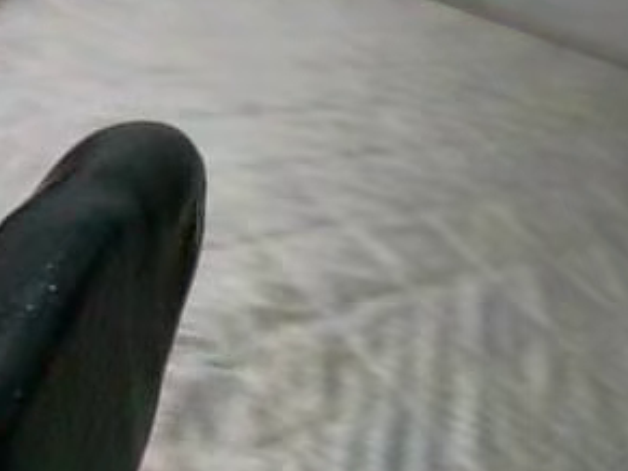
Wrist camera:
Can you tell me whether point x=147, y=217 or point x=268, y=454 is closer to the camera? Use a full sentence.

From the camera's viewpoint, the closer of point x=147, y=217 and point x=268, y=454 is point x=147, y=217.

Depth check: which is nearer the camera, point x=193, y=379 or point x=121, y=9? Use a full sentence.

The nearer to the camera, of point x=193, y=379 and point x=121, y=9, is point x=193, y=379.

am i right that point x=396, y=297 is further from camera than point x=434, y=454

yes

